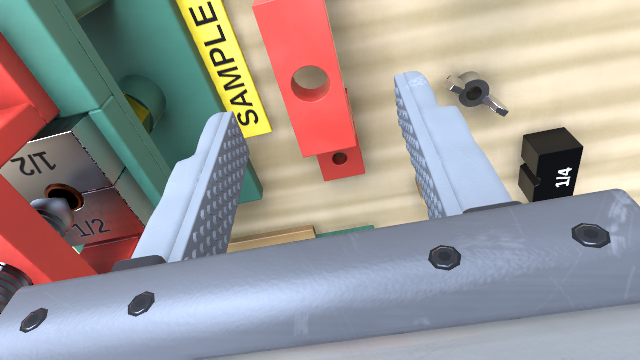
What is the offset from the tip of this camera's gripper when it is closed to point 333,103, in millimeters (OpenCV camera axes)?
(7, -11, 30)

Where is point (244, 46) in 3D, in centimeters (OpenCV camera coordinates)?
(-4.1, -7.3, 21.4)

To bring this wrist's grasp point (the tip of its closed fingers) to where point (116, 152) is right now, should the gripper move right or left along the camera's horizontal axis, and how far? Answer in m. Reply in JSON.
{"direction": "left", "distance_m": 0.079}

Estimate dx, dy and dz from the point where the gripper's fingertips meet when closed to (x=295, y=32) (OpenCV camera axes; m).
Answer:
(-0.009, -0.036, 0.010)

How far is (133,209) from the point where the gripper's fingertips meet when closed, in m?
0.083

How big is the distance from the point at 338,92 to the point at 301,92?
19 mm

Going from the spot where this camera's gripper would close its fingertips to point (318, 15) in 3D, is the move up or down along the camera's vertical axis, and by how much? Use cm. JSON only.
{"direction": "up", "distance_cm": 4.1}

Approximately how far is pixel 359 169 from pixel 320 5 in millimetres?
122

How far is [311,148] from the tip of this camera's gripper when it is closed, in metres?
0.046

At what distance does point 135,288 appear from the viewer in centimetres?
6.9

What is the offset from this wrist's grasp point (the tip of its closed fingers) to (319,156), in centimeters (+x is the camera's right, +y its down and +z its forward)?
(0.1, 1.0, 9.8)

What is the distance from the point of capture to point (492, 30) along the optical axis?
8.28 inches

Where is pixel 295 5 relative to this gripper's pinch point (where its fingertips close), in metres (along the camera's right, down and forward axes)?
(-0.009, -0.044, 0.003)

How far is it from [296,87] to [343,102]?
2.4 centimetres

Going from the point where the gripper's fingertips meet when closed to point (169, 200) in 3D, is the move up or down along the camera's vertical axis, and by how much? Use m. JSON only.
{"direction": "down", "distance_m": 0.031}

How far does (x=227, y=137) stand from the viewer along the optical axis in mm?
137

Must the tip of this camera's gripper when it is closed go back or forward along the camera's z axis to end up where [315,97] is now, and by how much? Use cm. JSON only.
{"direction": "forward", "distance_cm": 3.2}

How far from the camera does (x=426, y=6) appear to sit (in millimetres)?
202

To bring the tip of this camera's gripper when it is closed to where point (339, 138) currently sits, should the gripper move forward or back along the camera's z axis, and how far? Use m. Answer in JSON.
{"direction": "forward", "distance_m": 0.042}

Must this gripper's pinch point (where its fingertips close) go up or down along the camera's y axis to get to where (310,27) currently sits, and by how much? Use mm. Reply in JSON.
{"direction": "up", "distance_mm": 37}
